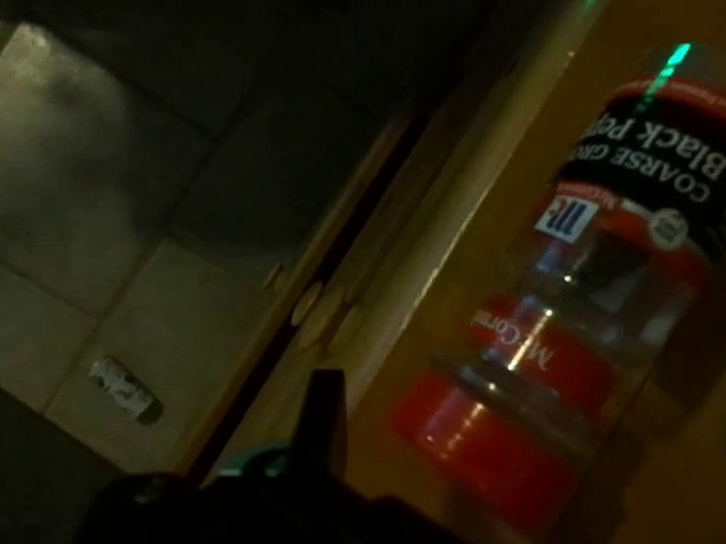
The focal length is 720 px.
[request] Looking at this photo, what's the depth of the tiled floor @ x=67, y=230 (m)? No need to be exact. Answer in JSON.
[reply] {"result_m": 1.02}
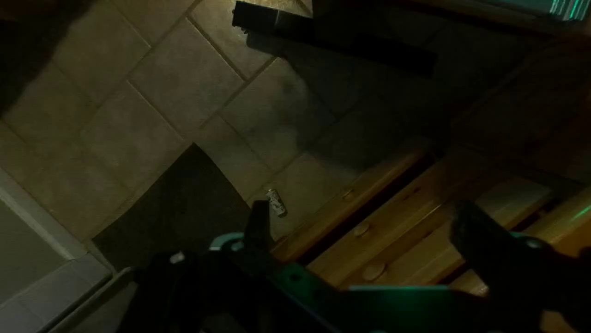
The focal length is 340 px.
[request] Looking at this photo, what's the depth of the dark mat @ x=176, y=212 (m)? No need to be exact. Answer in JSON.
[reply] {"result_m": 1.27}
